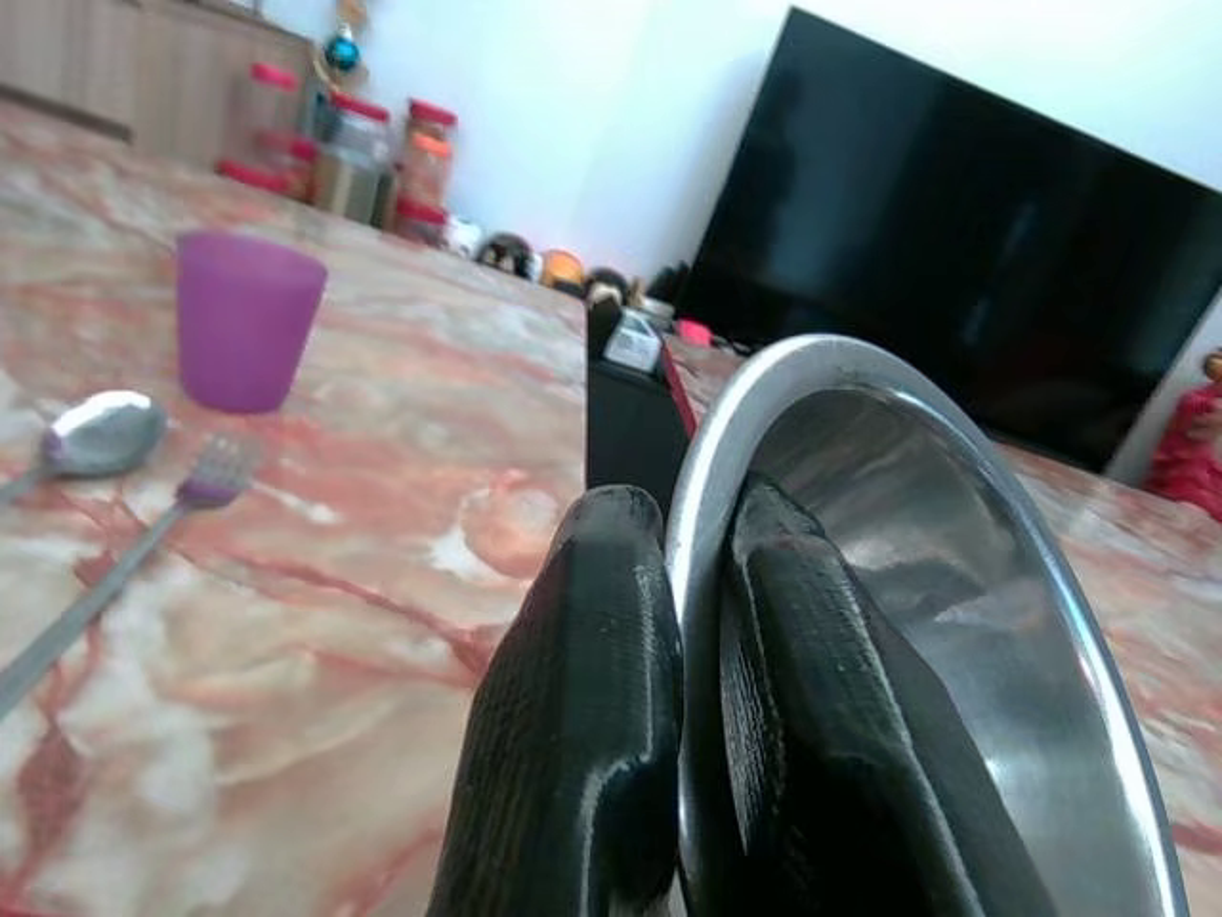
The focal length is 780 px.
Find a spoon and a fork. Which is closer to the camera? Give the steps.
Spoon: at (100, 432), depth ≈ 32.4 cm
Fork: at (115, 574), depth ≈ 27.2 cm
Compare the depths: 27.2 < 32.4
Answer: fork
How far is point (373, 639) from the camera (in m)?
0.29
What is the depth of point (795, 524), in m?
0.09
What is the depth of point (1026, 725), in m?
0.17
